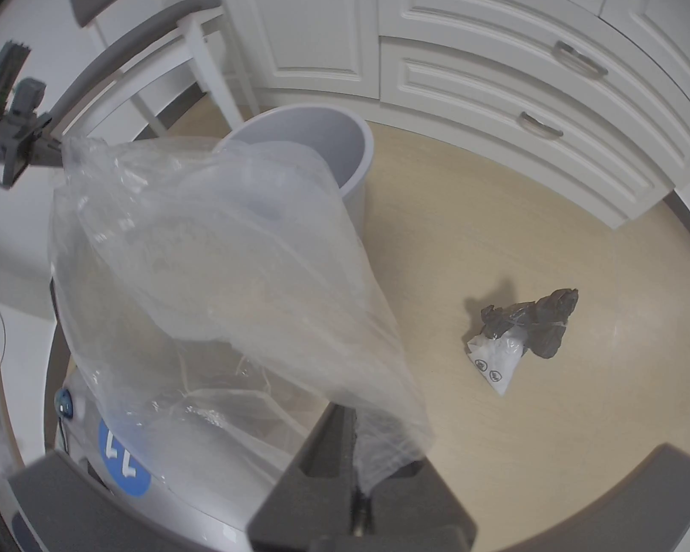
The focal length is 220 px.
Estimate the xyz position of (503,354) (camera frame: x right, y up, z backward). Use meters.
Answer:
(0.252, -0.125, -0.290)

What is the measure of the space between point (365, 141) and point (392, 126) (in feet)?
1.502

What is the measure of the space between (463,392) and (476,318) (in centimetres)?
13.9

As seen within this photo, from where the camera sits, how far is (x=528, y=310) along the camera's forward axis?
0.872ft

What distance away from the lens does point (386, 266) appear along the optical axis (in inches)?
16.91

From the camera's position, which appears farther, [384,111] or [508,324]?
[384,111]

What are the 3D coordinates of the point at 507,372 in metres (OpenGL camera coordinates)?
(0.263, -0.157, -0.289)

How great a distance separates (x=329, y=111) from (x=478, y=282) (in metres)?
0.400

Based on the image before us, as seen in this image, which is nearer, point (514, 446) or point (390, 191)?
point (514, 446)

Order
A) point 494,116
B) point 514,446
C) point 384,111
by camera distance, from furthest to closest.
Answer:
point 384,111 > point 494,116 > point 514,446

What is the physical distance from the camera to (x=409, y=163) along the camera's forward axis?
20.25 inches

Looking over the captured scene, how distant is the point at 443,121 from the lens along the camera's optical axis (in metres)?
0.474

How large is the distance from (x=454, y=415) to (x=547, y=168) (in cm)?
62.6

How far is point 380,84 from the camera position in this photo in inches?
17.68

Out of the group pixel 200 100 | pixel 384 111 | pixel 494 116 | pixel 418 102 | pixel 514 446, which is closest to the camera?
pixel 514 446

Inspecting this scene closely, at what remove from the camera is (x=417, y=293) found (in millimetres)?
405

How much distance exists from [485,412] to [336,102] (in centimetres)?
86.2

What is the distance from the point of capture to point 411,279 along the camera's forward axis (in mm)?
415

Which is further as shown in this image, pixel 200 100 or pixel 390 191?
pixel 200 100

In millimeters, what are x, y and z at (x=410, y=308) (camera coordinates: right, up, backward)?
(121, -61, -397)

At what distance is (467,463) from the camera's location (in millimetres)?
285

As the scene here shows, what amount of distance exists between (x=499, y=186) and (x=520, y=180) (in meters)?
0.083

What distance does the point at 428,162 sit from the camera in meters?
0.510
